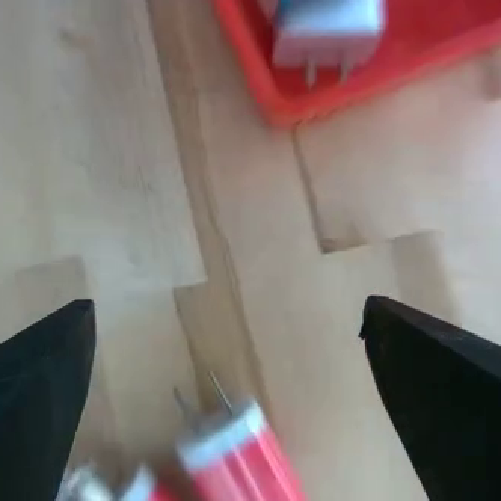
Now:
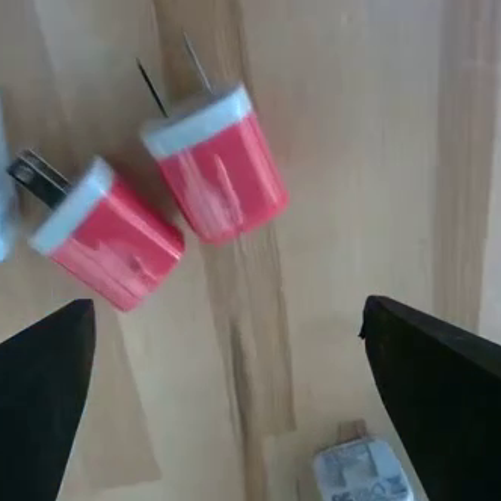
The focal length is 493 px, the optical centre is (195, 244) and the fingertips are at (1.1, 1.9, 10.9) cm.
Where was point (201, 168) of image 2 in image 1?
[229, 478]
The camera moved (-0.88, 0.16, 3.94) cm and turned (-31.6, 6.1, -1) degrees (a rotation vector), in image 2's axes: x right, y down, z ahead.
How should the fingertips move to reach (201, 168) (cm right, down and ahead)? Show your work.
Match in image 1: (229, 478)
Lens distortion: small
Without the rotation = (229, 478) rotated by (31.6, -6.1, 1) degrees = (173, 190)
Parallax in x = 173 - 201 = -28 px
Pixels from centre = 173 - 195 = -22 px
Depth = (focal length · move right - pixels from centre · move ahead) / parallax = (493 · (-0.88) - (-22) · 3.94) / (-28) = (-433.84 - (-86.68)) / (-28) = -347.16 / (-28) = 12.4 cm
Right of the camera = (x - centre x) · depth / focal length = (201 - 195) · 12.4 / 493 = 0.2 cm
Down from the camera = (y - centre y) · depth / focal length = (168 - 244) · 12.4 / 493 = -1.9 cm
Offset = (right, down, depth) - fingertips = (0.2, -1.9, 12.4) - (1.1, 1.9, 10.9) = (-0.9, -3.8, 1.5) cm
Would the fingertips close on that exact spot? no
